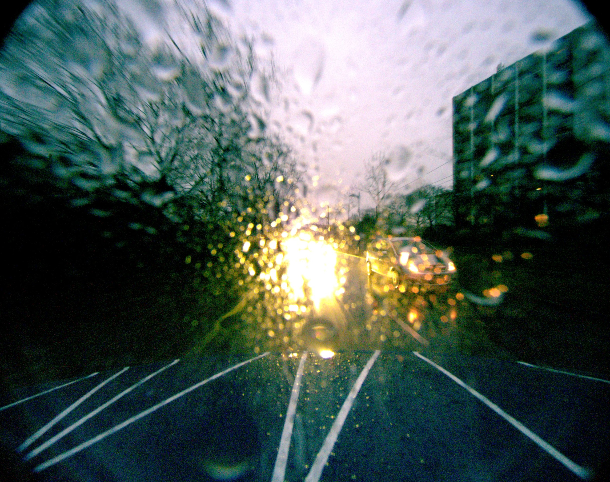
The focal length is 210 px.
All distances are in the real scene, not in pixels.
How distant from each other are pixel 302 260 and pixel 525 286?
11.0 metres

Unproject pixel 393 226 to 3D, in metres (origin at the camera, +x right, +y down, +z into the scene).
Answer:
(27.13, -5.26, 66.46)

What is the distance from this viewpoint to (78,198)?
6.68 m

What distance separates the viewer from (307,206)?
3943cm

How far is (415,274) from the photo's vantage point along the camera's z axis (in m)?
6.65

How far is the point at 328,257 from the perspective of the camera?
30.6 metres

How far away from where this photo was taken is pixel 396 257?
735cm

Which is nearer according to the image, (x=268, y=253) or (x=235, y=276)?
(x=235, y=276)

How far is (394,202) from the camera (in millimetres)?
37055

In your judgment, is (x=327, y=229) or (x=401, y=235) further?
(x=401, y=235)

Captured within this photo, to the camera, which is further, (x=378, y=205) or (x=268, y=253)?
(x=268, y=253)

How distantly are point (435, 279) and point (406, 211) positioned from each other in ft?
170

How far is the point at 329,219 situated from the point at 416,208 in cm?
1687

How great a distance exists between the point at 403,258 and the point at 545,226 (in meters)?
31.8

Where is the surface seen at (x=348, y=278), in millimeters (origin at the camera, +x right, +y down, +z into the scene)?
(1814, 1508, 9183)

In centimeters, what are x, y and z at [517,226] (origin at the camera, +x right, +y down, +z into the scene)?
(2888, -233, 2931)

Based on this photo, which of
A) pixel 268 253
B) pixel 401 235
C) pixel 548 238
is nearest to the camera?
pixel 268 253

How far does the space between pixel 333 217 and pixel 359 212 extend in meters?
16.1

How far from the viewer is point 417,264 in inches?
266

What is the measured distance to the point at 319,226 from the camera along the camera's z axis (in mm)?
57264

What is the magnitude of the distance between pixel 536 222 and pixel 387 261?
33.7 metres

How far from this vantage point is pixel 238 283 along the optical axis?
7.87 m

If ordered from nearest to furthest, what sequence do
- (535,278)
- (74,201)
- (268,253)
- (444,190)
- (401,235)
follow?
(74,201), (535,278), (268,253), (444,190), (401,235)
